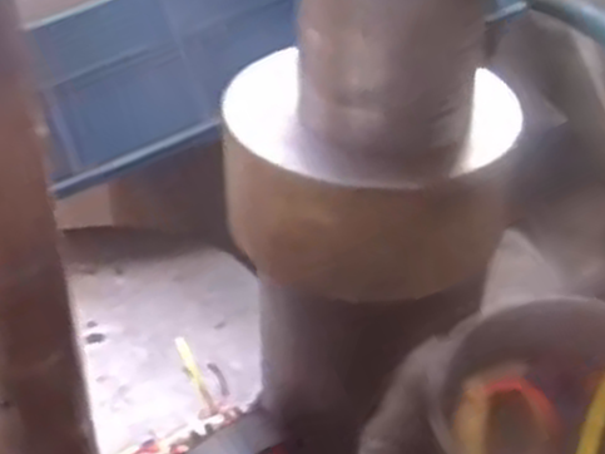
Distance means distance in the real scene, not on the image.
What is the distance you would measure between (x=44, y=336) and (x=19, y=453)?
0.213 ft

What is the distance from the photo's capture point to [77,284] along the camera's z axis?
2.531ft

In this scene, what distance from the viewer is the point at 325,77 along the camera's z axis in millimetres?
471

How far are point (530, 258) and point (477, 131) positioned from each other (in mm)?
354

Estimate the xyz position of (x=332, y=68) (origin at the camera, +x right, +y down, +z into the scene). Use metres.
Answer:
(0.014, -0.072, 0.466)

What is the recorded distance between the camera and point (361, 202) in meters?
0.452

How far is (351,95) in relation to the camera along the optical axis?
0.465 metres

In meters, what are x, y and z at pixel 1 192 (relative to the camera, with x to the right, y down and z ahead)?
(-0.119, -0.013, 0.407)

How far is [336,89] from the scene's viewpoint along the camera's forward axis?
1.541 ft

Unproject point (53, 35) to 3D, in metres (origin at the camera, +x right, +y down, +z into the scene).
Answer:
(-0.174, -0.133, 0.728)

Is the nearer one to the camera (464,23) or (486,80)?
(464,23)

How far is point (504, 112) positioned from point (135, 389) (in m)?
0.318

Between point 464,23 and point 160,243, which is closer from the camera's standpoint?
point 464,23

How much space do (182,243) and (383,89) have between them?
0.367 meters

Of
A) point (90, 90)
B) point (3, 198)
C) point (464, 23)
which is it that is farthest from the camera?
point (90, 90)

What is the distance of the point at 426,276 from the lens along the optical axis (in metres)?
0.485

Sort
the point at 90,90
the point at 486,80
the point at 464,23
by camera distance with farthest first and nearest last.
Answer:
the point at 90,90 > the point at 486,80 > the point at 464,23

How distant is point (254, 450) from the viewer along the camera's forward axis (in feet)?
1.833

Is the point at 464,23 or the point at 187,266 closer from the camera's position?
the point at 464,23

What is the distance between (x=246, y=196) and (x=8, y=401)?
0.147 metres

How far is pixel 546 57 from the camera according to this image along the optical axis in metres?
1.196

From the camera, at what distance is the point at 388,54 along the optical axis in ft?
1.482
